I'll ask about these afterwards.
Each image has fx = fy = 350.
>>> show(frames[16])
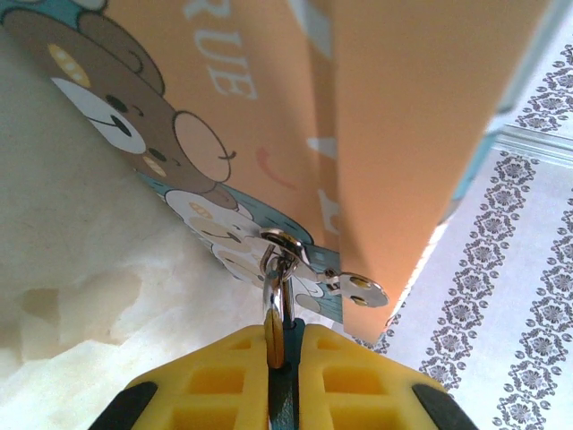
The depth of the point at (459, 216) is 69.8 centimeters.
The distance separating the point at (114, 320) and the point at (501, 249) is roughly 72.5 centimeters.
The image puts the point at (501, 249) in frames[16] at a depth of 66.2 centimeters.
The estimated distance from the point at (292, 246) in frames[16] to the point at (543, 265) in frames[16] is 73.8 centimeters.
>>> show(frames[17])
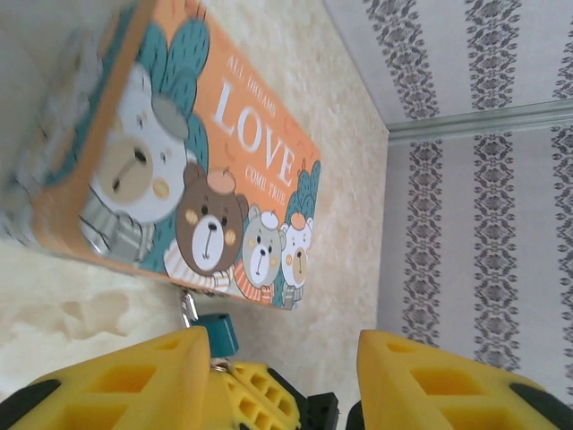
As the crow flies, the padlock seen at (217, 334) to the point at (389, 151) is 74.5 centimeters.
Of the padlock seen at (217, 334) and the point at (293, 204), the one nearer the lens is the padlock seen at (217, 334).
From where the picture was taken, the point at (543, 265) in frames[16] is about 63.6 centimeters away.
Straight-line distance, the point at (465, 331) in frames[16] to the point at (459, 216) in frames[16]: 21.9 centimeters.
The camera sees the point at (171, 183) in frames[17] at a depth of 15.2 centimeters.
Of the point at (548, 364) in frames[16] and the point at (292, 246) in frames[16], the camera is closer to the point at (292, 246) in frames[16].
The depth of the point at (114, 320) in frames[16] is 11.3 centimeters.
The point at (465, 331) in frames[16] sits 64.4 centimeters from the camera.
